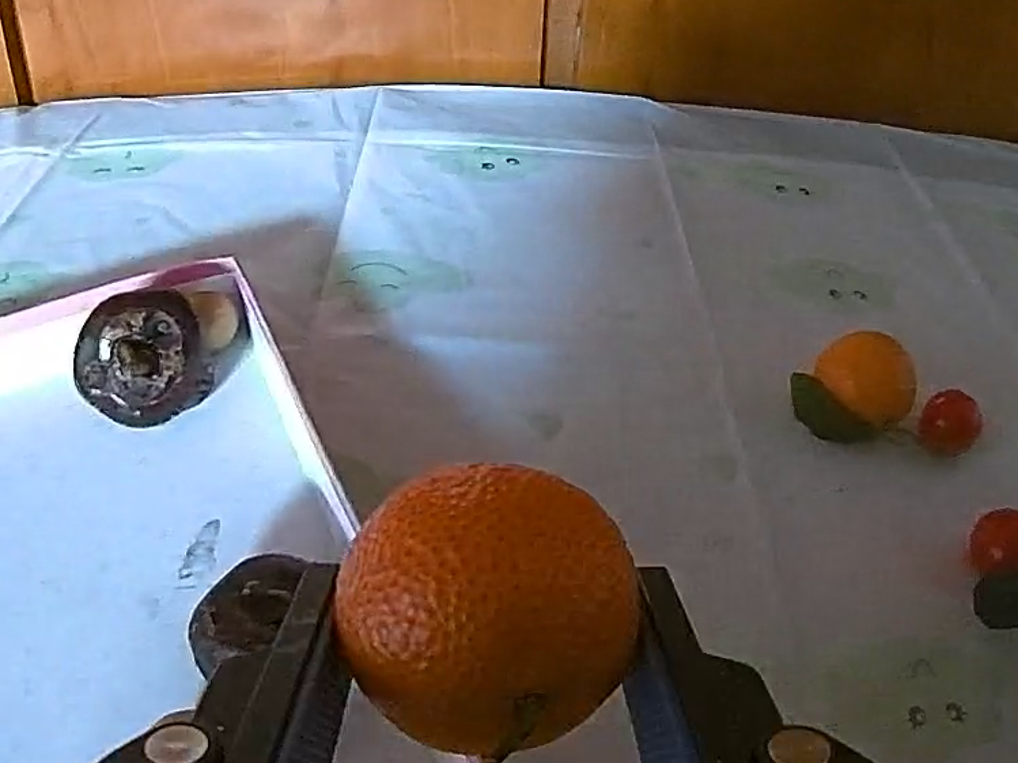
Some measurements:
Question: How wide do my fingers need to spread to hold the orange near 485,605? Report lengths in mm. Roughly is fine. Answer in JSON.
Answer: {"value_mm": 37}

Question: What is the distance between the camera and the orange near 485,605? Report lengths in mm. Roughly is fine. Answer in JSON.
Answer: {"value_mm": 93}

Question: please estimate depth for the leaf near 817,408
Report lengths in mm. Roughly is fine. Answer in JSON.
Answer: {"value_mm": 294}

